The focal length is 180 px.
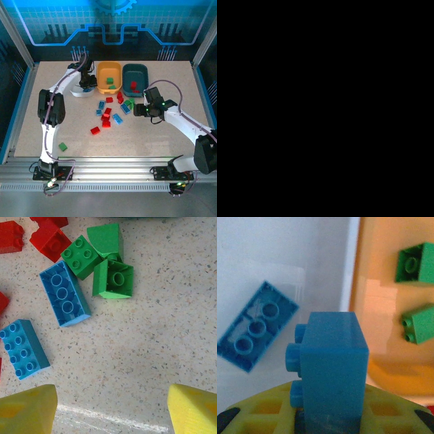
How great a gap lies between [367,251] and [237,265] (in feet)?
0.336

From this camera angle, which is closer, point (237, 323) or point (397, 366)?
point (237, 323)

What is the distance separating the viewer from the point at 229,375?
0.152 metres

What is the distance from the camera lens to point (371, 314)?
174mm

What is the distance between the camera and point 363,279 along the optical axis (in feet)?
0.332

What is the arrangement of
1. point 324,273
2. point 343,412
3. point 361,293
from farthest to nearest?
point 324,273
point 361,293
point 343,412

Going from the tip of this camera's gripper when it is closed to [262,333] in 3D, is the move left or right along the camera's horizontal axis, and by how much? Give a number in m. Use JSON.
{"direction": "left", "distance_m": 0.047}

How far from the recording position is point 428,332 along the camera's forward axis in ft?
0.576

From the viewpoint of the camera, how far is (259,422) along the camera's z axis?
0.189ft

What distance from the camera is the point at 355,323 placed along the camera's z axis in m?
0.070

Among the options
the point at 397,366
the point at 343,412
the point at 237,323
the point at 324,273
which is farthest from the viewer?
the point at 397,366

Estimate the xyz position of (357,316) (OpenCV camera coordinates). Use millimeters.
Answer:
(19, -5, 103)

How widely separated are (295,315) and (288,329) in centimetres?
1.3

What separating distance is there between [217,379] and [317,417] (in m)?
0.127

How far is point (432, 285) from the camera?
16.0 cm

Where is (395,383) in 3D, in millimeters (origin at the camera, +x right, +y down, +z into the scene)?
(56, 46, 139)

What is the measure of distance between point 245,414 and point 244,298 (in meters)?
0.107

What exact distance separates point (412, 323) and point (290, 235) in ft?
0.448

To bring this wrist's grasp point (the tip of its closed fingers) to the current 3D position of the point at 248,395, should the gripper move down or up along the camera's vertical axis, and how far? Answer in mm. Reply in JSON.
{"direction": "down", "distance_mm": 30}

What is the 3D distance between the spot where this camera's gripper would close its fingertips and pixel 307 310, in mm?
80

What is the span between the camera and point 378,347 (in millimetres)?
181

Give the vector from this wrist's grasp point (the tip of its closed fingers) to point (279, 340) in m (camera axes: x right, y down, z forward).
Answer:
(-0.041, -0.021, 0.061)

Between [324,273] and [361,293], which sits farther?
[324,273]

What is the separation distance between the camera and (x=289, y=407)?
0.064 metres

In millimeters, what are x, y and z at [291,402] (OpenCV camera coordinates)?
(-12, 27, 62)

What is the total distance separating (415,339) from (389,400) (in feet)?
0.404
